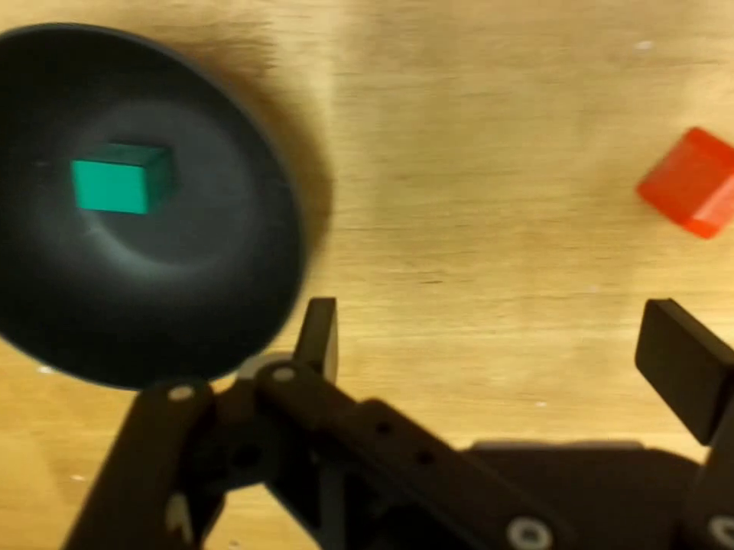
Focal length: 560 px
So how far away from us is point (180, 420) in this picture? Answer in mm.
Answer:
99
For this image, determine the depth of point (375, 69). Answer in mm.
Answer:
270
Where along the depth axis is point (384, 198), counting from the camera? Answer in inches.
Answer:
11.8
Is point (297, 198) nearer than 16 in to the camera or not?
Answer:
Yes
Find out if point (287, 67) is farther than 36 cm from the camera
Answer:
No
